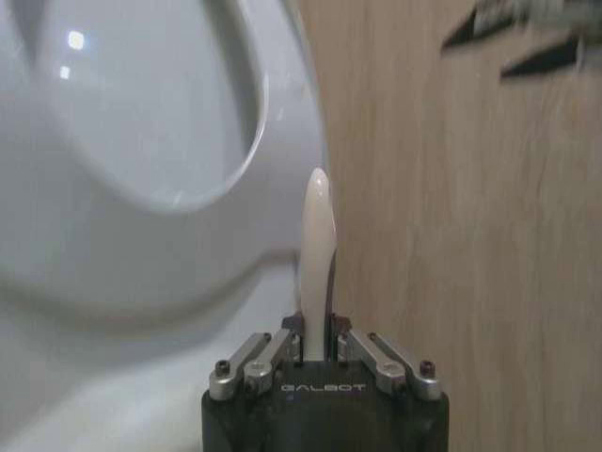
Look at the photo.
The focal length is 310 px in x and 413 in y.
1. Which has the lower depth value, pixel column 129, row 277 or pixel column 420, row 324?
pixel column 129, row 277
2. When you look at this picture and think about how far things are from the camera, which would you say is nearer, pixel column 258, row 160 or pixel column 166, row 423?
pixel column 166, row 423
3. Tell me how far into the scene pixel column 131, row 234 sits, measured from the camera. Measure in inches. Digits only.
9.0
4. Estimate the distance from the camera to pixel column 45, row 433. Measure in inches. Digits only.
8.0
